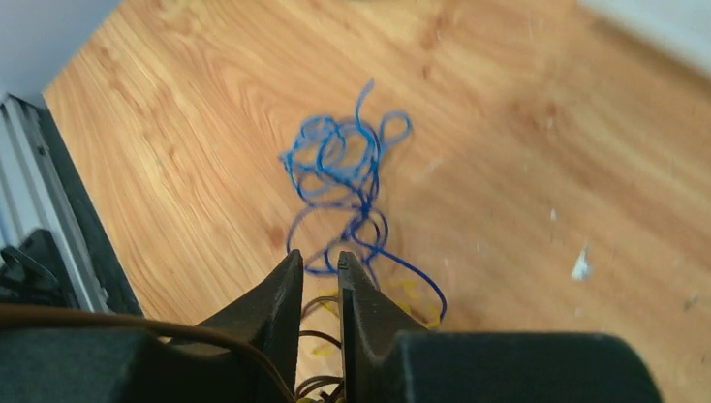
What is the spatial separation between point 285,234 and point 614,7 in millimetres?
213

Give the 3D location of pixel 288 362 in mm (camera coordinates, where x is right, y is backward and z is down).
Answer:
(-17, -105, 41)

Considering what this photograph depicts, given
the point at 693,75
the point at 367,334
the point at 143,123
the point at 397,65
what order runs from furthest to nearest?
the point at 143,123
the point at 397,65
the point at 693,75
the point at 367,334

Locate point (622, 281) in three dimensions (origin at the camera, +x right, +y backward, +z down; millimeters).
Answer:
(122, -193, 37)

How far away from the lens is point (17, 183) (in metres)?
0.40

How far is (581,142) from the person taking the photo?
0.715ft

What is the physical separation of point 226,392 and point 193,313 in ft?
0.83

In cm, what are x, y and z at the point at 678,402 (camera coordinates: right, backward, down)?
(13.3, -17.4, 8.3)

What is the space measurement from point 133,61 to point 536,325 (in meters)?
0.40

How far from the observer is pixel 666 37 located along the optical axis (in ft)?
0.62

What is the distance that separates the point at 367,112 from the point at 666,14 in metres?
0.16

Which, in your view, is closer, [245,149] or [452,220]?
[452,220]

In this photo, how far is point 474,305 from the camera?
214mm

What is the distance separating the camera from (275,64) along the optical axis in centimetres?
31.7

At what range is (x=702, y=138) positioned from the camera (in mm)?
199

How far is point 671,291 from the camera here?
0.609ft

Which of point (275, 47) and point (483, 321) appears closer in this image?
point (483, 321)

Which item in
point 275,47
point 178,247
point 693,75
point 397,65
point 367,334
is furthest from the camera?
point 275,47

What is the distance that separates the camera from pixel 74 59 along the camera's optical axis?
43.3cm

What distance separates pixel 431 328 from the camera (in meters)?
0.22

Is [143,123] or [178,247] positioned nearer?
[178,247]

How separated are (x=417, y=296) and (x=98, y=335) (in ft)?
0.67

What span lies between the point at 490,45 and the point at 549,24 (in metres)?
0.03
